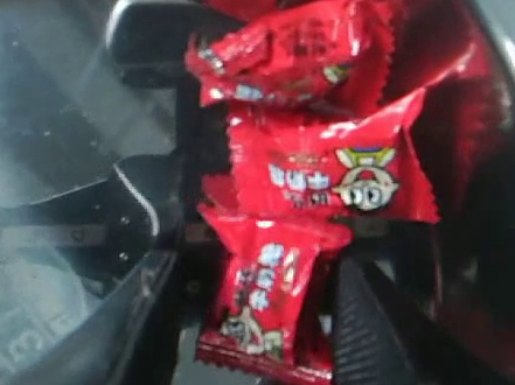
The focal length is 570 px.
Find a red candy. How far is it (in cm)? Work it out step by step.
Pixel: (297, 163)
Opposite edges: (232, 174), (415, 157)
Apparent size = √((415 - 232)² + (174 - 157)²) = 184 px
Physical size ≈ 3.7 cm
Depth = focal length × physical size / apparent size = 570 × 3.7 / 184 = 11.5 cm
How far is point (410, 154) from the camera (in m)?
0.108
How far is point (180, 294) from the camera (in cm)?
11.7
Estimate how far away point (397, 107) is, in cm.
10.6
